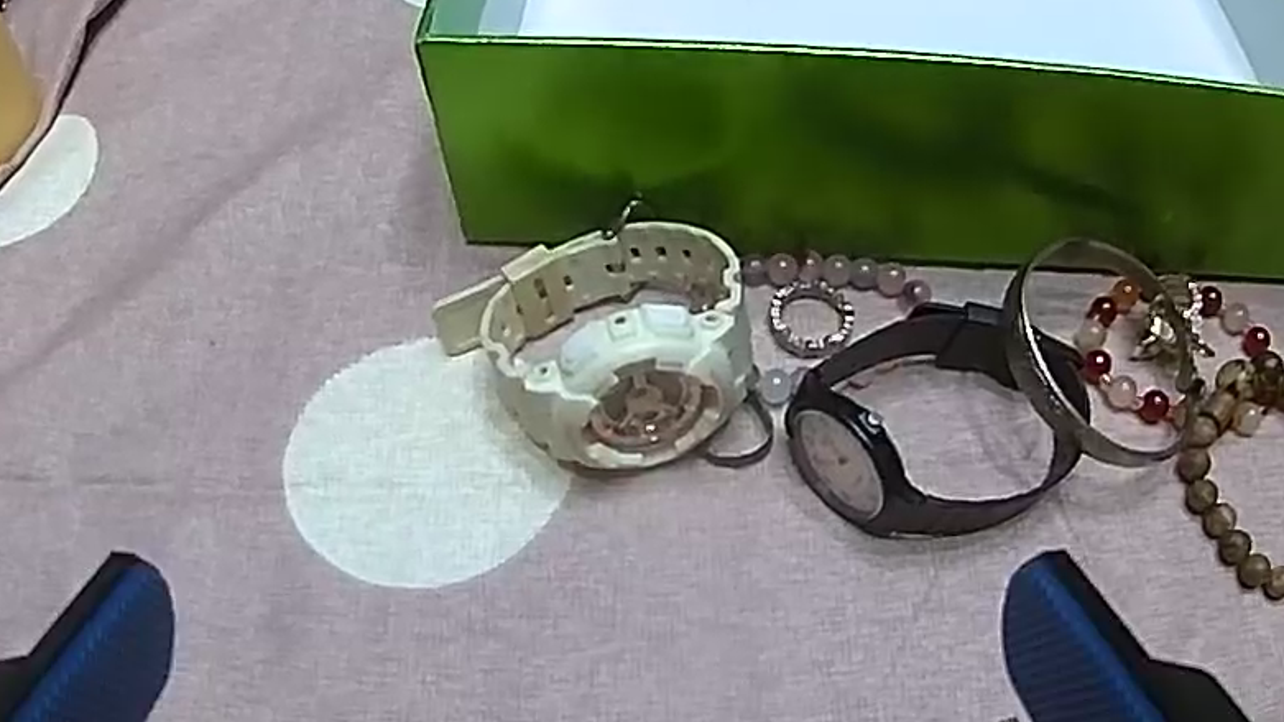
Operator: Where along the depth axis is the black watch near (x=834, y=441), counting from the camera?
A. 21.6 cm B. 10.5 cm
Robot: A. 21.6 cm
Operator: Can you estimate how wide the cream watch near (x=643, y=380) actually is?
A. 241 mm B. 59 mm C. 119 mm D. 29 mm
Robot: B. 59 mm
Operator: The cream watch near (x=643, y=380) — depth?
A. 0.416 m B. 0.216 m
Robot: B. 0.216 m
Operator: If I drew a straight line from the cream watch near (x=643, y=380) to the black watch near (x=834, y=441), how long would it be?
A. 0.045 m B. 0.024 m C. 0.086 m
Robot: A. 0.045 m
